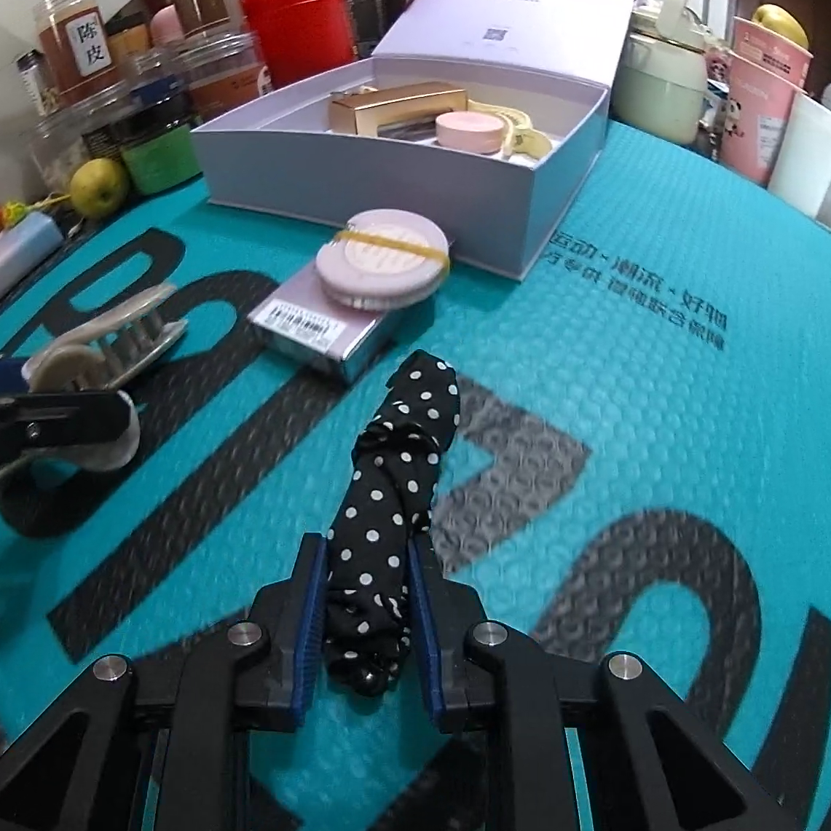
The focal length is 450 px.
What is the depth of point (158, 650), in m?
0.12
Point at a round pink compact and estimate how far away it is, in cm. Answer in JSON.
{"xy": [475, 132], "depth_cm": 25.3}
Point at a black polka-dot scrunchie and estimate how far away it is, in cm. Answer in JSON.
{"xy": [398, 451], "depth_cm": 12.7}
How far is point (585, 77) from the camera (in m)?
0.24
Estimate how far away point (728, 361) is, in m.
0.15
